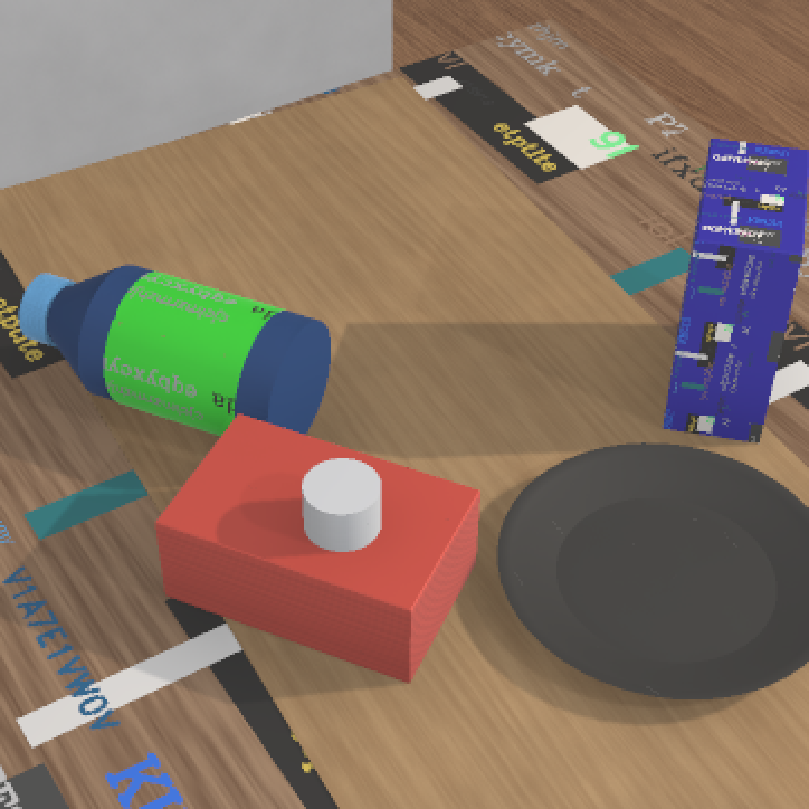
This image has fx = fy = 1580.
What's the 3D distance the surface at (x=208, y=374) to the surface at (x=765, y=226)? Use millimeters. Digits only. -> 228
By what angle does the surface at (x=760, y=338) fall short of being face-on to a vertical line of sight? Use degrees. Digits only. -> 90
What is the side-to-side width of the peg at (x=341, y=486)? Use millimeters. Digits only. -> 29
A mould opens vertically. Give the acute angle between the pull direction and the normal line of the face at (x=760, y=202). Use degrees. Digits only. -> 0
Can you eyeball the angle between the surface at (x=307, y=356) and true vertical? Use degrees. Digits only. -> 0
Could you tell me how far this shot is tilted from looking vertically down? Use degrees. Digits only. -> 48
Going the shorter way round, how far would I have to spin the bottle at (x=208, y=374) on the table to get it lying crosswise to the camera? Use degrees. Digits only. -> 24
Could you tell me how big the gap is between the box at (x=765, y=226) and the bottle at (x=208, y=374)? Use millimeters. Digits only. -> 145
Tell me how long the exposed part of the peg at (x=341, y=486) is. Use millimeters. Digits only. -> 20
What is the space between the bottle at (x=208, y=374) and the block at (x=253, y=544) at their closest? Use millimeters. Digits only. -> 6
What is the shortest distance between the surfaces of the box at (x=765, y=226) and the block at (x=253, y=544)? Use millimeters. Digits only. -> 115
